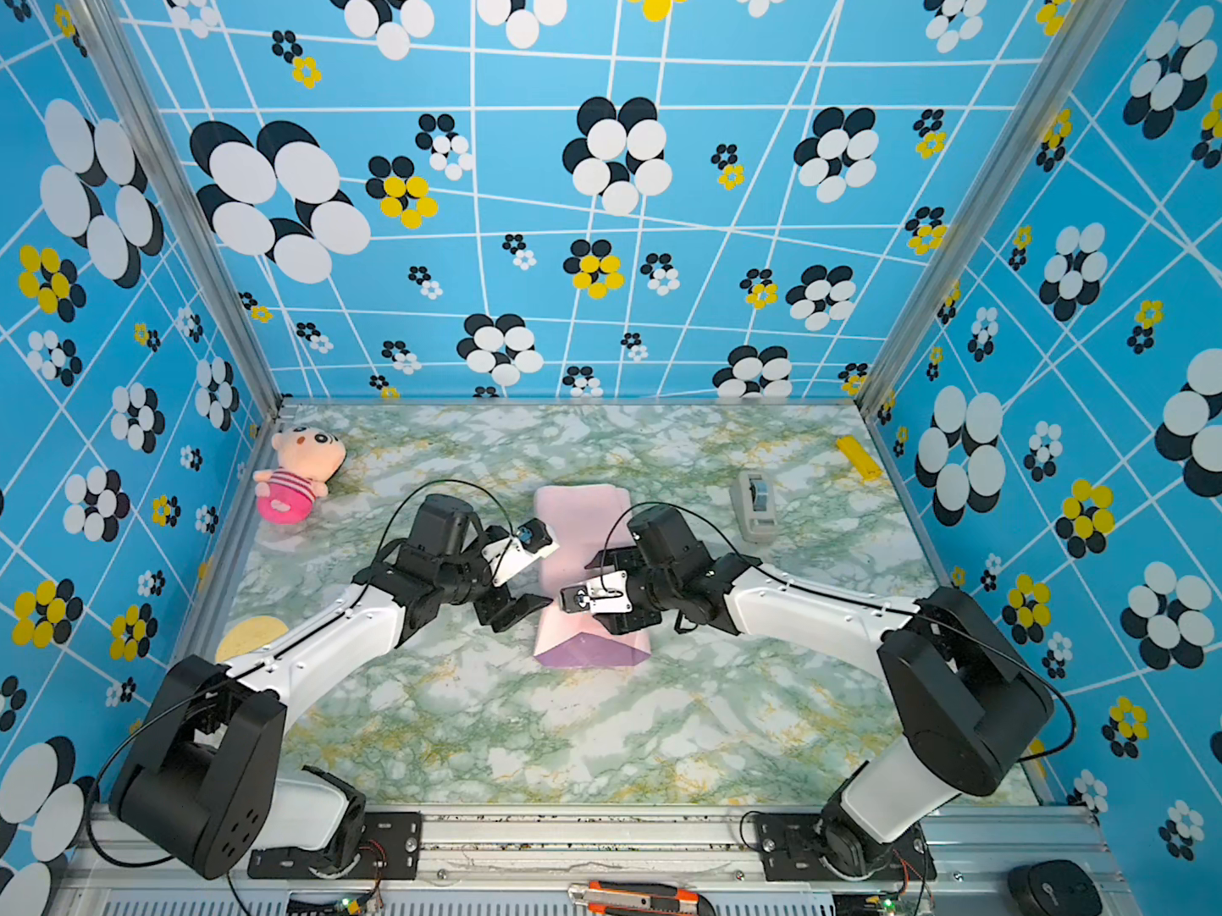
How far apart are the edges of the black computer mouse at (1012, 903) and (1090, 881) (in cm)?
9.6
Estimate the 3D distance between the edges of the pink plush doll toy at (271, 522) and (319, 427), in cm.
17.5
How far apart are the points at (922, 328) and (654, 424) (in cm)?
49.2
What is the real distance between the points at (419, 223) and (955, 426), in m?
0.927
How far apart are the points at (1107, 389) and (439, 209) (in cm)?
91.6
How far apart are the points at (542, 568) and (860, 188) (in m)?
0.741
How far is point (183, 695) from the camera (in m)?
0.444
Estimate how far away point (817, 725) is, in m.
0.845
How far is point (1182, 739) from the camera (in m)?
0.668
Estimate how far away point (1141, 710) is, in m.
0.712
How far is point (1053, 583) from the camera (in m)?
0.829
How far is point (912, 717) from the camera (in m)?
0.478
